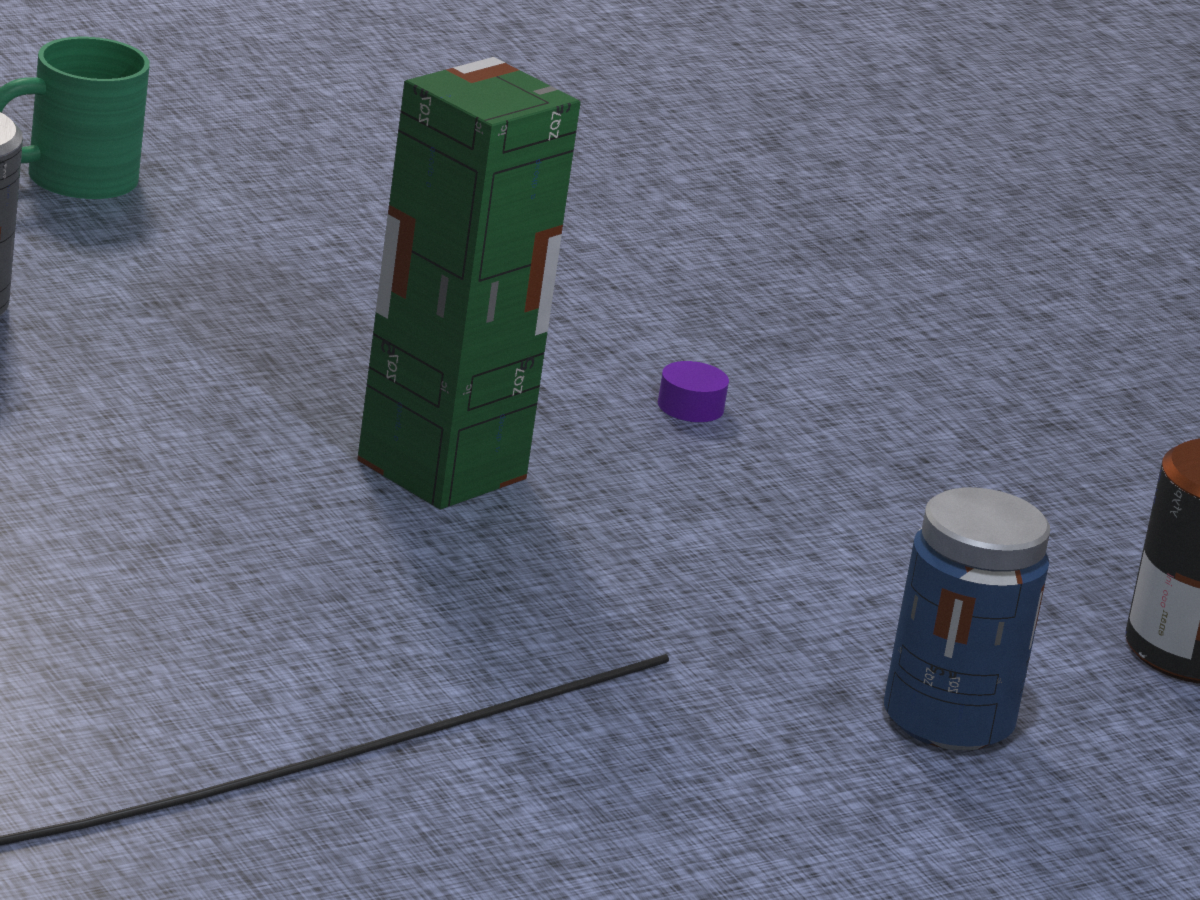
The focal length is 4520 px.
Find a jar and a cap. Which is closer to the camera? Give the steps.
Jar: at (968, 618), depth ≈ 220.4 cm
Cap: at (693, 391), depth ≈ 251.9 cm
Depths: 220.4 < 251.9
Closer: jar
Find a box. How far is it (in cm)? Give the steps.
Location: (467, 280)
Endpoints: (433, 505), (497, 59)
Size in pixels = √((497 − 433)² + (505 − 59)²) = 451 px
Actual size ≈ 23.8 cm
Distance = focal length × actual size / size in pixels = 4520 × 23.8 / 451 = 238.5 cm
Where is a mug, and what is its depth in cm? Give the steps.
Location: (85, 116)
Endpoints: (63, 194), (78, 37)
Size in pixels = √((78 − 63)² + (194 − 37)²) = 158 px
Actual size ≈ 9.8 cm
Distance = focal length × actual size / size in pixels = 4520 × 9.8 / 158 = 280.4 cm
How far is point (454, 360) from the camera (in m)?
2.357
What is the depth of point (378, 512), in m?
2.384
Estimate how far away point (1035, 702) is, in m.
2.298
